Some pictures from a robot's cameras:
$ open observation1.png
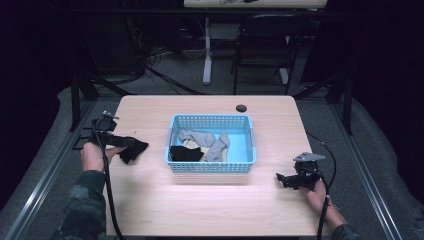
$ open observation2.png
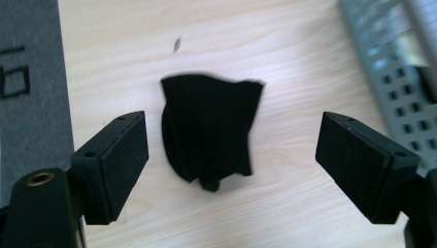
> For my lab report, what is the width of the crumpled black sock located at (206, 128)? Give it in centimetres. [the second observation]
Somewhere near 7.9 centimetres.
